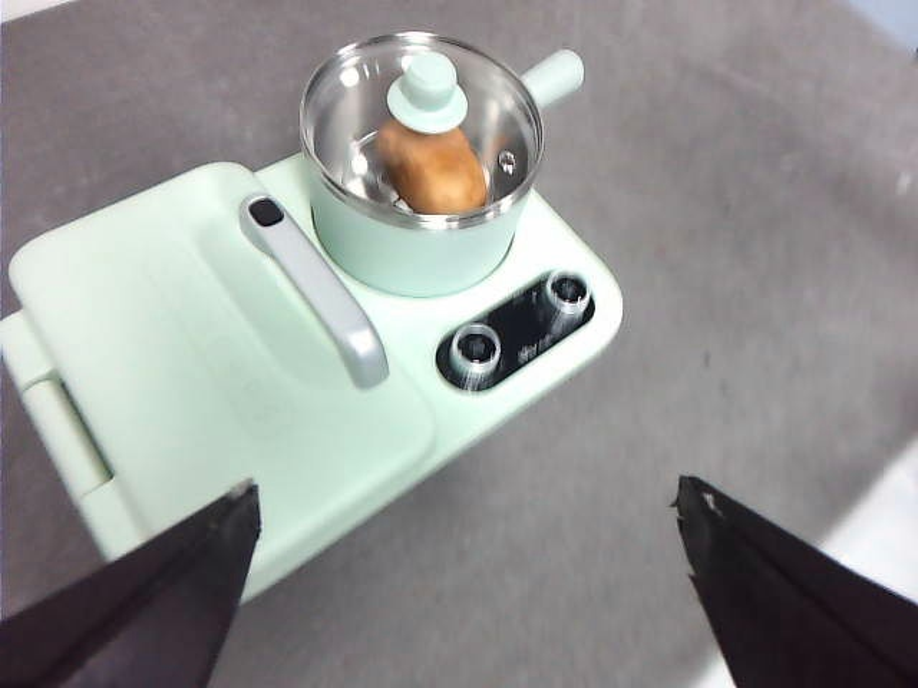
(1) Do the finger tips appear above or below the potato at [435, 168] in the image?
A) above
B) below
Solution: B
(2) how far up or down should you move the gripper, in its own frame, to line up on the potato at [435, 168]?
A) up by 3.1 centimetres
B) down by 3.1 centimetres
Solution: A
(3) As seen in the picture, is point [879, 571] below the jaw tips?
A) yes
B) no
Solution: A
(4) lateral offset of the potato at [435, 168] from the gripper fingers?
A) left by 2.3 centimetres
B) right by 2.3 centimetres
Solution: A
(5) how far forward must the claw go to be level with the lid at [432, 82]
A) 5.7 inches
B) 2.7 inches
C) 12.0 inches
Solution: C
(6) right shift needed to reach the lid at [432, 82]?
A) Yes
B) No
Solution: B
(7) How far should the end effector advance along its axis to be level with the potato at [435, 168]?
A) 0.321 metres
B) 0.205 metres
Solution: A
